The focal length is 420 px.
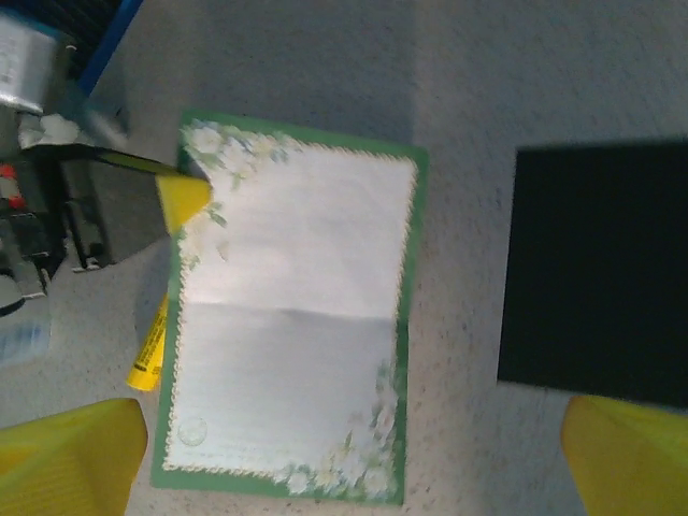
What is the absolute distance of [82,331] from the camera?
0.452 metres

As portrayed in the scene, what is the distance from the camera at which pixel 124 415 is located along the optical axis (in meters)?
0.087

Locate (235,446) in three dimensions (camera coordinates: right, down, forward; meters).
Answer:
(-0.073, 0.123, 0.279)

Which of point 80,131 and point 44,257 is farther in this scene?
point 80,131

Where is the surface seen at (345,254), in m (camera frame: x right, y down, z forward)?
(0.000, -0.006, 0.292)

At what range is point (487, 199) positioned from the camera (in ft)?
1.043

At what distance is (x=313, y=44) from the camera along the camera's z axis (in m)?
0.450

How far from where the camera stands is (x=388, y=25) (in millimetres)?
416

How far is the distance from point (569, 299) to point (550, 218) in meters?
0.059

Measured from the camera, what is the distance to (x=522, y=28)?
353mm

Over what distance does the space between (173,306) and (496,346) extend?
21.6 cm

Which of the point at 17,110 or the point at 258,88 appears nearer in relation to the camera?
the point at 17,110

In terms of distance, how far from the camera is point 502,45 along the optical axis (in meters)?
0.356

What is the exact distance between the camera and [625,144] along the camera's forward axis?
0.953 ft

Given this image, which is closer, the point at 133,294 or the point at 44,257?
the point at 44,257

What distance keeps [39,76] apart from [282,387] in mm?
219

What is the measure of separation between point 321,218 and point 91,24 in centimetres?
63.1
